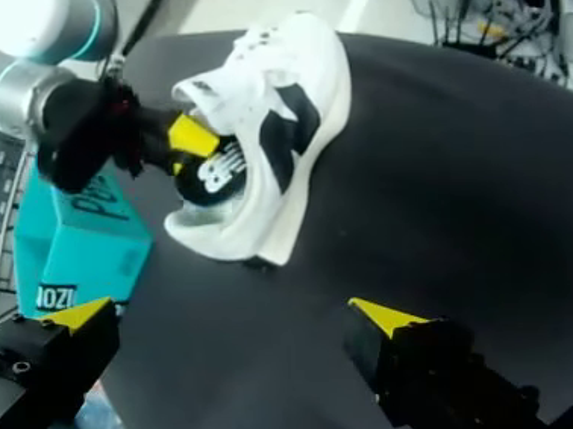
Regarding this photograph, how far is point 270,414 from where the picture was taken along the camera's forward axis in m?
0.299

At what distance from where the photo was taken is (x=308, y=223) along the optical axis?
32.6cm

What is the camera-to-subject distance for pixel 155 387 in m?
0.410

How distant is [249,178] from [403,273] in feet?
0.510

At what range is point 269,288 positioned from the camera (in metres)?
0.337

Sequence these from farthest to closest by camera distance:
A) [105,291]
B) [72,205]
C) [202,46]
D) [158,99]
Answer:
[158,99] > [202,46] > [105,291] > [72,205]

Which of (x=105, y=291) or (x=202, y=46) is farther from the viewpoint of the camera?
(x=202, y=46)

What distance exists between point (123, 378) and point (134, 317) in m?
0.126

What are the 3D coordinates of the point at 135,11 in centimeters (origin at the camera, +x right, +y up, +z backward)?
(-138.9, 195.0, -236.7)

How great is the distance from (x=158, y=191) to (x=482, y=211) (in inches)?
17.92

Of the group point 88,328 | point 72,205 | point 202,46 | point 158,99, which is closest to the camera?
point 88,328

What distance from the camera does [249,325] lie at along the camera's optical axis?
341mm

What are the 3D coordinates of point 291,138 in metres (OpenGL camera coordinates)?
(0.006, 0.067, -0.280)

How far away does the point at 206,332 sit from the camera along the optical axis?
1.225 feet

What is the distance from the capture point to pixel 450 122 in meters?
0.257

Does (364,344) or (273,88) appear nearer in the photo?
(364,344)

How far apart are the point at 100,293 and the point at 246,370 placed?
0.271 metres

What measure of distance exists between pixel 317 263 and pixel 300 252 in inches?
0.87

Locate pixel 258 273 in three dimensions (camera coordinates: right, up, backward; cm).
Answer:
(-3.0, -6.5, -34.9)

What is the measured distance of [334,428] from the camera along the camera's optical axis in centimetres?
25.9

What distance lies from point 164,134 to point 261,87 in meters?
0.096

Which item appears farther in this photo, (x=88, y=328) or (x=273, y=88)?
(x=273, y=88)

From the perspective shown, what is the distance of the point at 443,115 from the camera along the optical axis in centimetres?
26.2
